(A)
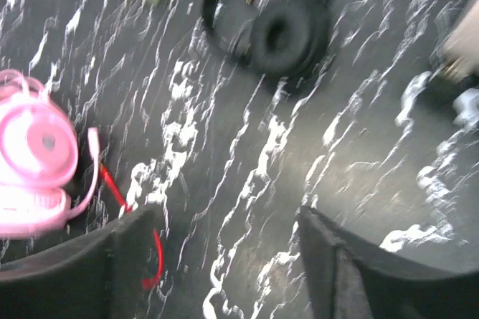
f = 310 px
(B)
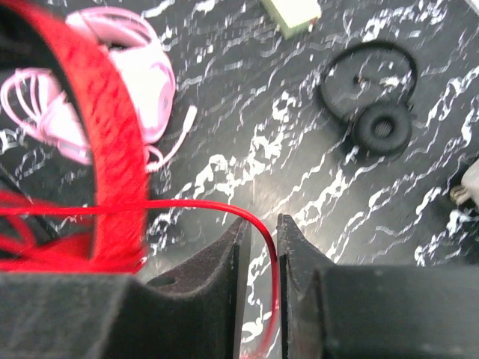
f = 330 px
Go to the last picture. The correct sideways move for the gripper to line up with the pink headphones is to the left.
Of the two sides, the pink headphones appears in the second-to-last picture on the left.
